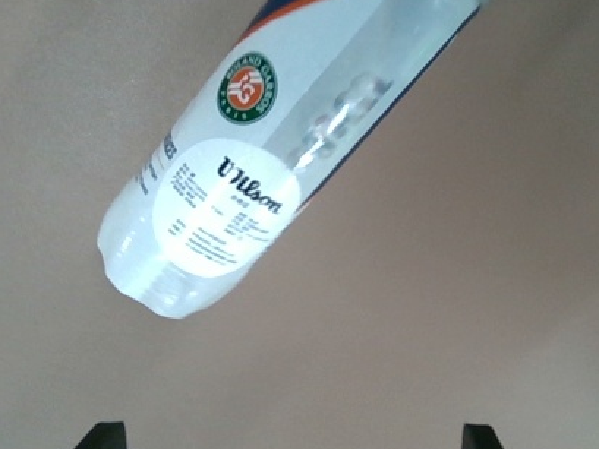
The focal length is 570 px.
At what distance from the camera does the point at (x=229, y=72) appear (mm)? Just the number.
Answer: 244
At what distance from the camera does the can at (x=289, y=106) appear (mm)? Just the number.
Answer: 235
At what distance from the camera does the point at (x=248, y=388) appear (mm)? Just the number.
Answer: 387
At what distance from the camera does the point at (x=533, y=303) appear (mm)? Just the number.
Answer: 367
